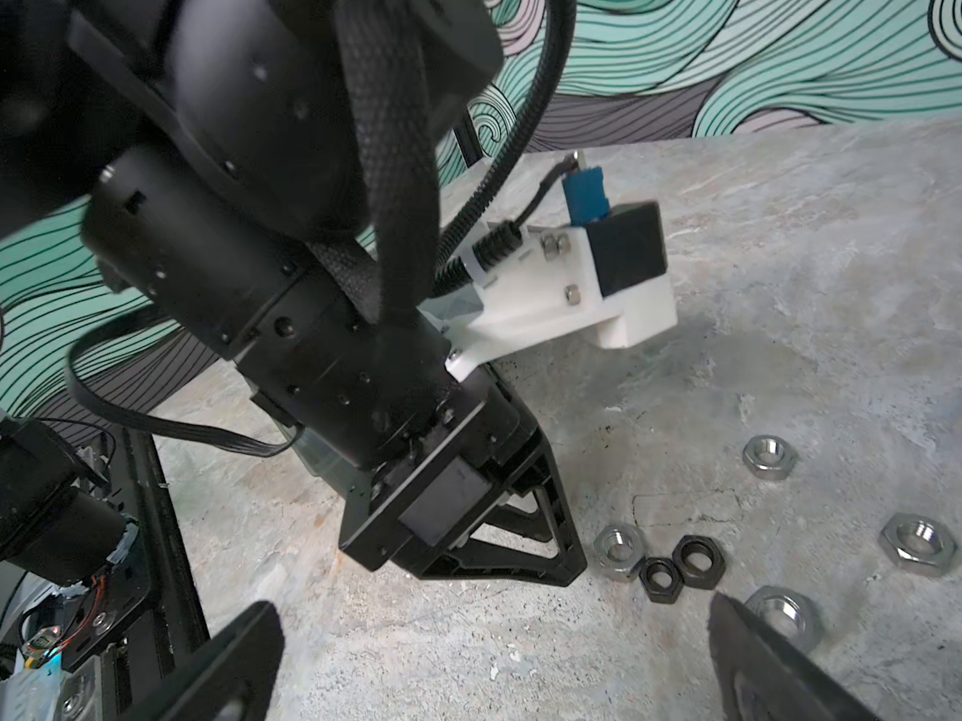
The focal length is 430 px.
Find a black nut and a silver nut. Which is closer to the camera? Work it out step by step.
Black nut: at (662, 592), depth ≈ 20.6 cm
Silver nut: at (918, 544), depth ≈ 18.5 cm
Compare the depths: 18.5 < 20.6
Closer: silver nut
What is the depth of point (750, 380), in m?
0.28
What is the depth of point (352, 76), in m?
0.07
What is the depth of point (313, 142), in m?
0.09
